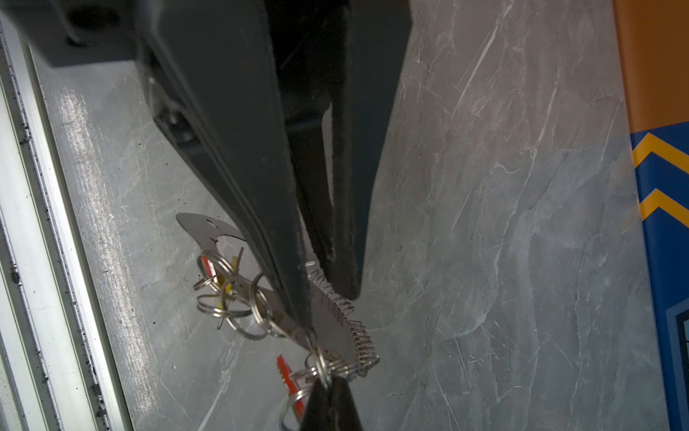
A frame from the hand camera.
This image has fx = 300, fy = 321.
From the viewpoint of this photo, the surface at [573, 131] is 44.1 cm away.
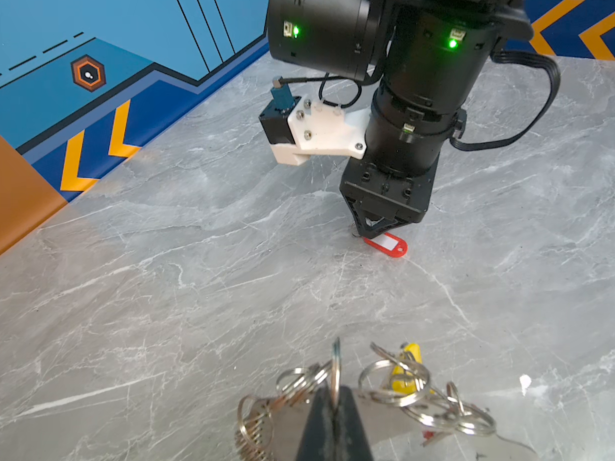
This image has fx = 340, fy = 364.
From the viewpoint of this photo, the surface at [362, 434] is 7.5 cm away.
